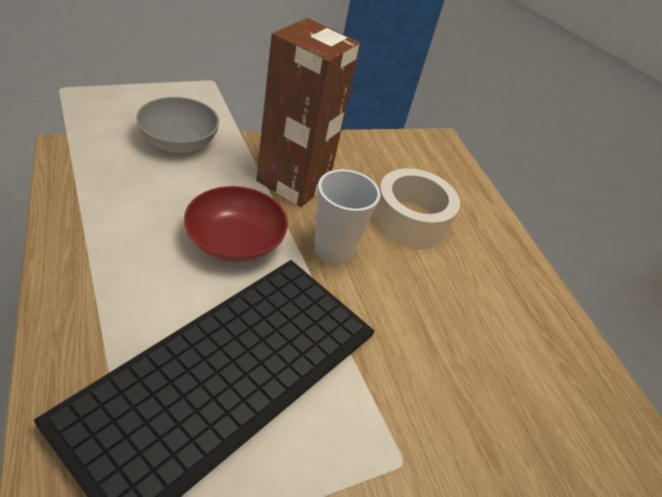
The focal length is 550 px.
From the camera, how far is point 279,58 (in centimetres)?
61.6

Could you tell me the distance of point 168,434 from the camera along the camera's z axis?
0.471m

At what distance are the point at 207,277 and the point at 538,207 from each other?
1.800 meters

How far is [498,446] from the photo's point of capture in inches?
21.17

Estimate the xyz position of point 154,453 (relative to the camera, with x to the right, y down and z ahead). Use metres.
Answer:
(-0.146, 0.169, 0.457)

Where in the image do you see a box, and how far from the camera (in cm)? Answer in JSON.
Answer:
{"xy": [304, 107], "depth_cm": 63.4}

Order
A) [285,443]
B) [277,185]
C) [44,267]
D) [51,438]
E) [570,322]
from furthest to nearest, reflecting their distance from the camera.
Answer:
[277,185], [570,322], [44,267], [285,443], [51,438]

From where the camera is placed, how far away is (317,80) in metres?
0.604

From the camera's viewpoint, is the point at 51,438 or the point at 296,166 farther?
the point at 296,166

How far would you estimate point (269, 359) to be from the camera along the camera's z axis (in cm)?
53.9

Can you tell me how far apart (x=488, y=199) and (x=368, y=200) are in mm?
255

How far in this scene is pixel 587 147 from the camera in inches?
99.73

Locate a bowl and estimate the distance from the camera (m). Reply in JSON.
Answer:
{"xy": [177, 123], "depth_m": 0.798}

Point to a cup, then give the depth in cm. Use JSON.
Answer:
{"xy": [339, 220], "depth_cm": 61.0}

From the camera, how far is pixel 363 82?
6.713 feet

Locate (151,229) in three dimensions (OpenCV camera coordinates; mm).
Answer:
(-213, -23, 655)

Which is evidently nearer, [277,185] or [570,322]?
[570,322]

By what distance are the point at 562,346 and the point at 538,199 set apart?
5.455 feet

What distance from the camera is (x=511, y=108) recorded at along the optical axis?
105.21 inches

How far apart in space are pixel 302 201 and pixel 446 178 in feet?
0.800
